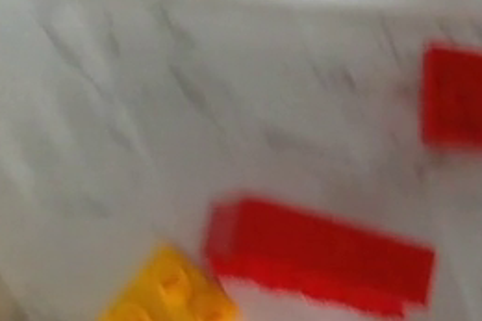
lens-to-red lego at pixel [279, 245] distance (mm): 201
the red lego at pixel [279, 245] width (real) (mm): 24
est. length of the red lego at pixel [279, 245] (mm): 67
